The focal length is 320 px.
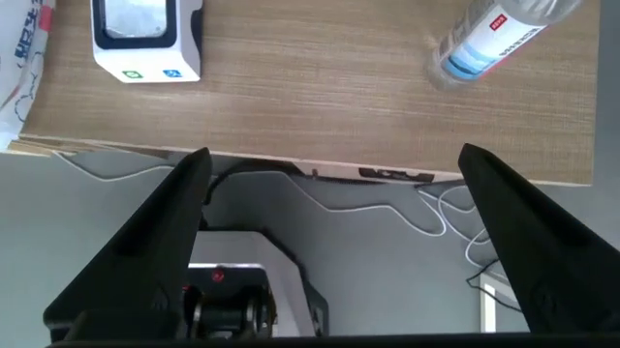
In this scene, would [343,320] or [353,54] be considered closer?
[353,54]

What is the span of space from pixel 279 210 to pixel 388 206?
0.380 meters

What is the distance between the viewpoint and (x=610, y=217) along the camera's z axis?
3.467 feet

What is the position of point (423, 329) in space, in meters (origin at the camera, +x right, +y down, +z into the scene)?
(0.384, 0.525, 1.052)

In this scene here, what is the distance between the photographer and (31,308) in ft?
3.496

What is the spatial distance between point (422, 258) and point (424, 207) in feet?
0.574

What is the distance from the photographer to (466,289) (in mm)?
1061

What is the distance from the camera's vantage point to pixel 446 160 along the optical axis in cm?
35.9

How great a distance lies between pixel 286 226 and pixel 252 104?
30.52 inches

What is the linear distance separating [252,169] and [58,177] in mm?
691

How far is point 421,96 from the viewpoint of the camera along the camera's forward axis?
0.366 meters

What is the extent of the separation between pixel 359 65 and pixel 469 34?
0.449 feet

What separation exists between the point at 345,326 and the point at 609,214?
96.8 centimetres

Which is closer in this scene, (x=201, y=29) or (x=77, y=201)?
(x=201, y=29)

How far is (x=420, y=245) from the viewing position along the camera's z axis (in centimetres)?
108.1

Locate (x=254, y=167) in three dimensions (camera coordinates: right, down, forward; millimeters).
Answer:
(-192, -18, 1108)

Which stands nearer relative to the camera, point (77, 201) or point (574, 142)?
point (574, 142)

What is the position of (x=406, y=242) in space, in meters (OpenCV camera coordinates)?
(0.333, 0.238, 1.083)

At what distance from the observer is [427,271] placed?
107.1 centimetres

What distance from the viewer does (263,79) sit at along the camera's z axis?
0.372 meters

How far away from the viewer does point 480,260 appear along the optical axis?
1.073 meters
